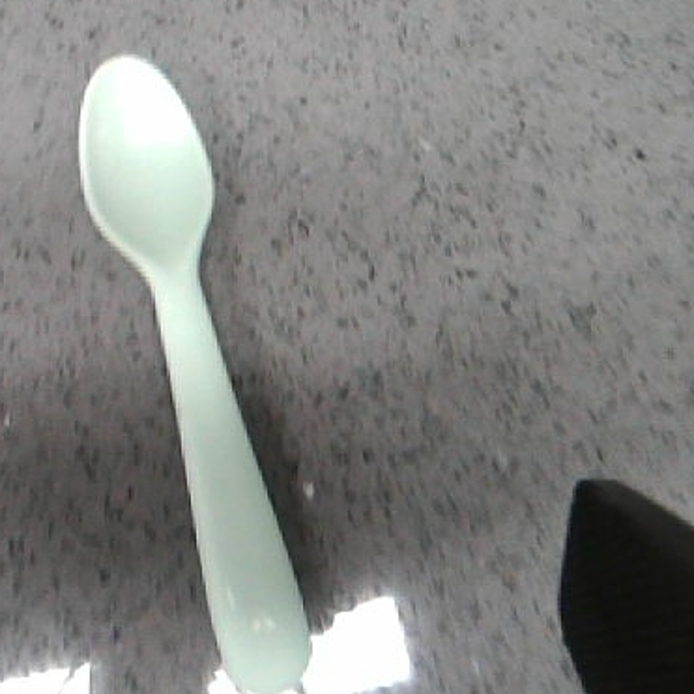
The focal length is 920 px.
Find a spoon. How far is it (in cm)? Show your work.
Pixel: (143, 154)
Opposite edges: (112, 60), (291, 686)
Size in pixels = sqrt((291 - 112)^2 + (686 - 60)^2) = 651 px
Actual size ≈ 16.1 cm
Depth = focal length * actual size / size in pixels = 920 * 16.1 / 651 = 22.8 cm
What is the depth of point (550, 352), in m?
0.25
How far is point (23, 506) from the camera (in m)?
0.23
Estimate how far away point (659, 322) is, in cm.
25.1
